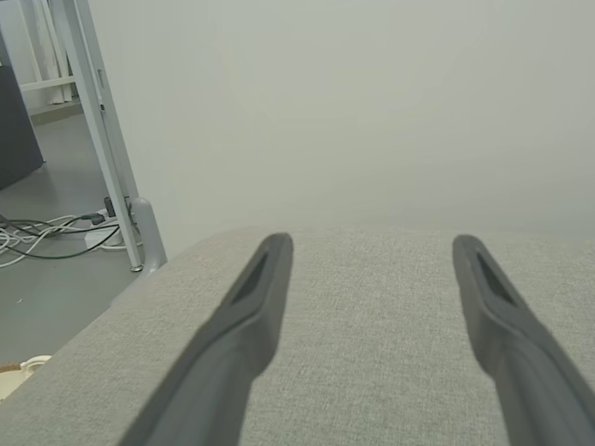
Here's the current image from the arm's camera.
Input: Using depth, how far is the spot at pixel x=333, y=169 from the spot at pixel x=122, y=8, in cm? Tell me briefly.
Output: Close to 46.0 centimeters.
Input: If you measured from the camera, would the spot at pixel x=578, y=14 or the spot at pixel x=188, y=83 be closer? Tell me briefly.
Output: the spot at pixel x=578, y=14
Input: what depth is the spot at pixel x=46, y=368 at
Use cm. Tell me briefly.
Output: 35.2 centimeters or so.
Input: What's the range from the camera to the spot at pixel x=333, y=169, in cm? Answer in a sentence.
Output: I'd say 76.8 centimeters.
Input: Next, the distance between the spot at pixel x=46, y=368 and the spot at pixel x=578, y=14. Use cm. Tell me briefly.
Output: 71.8 centimeters or so.
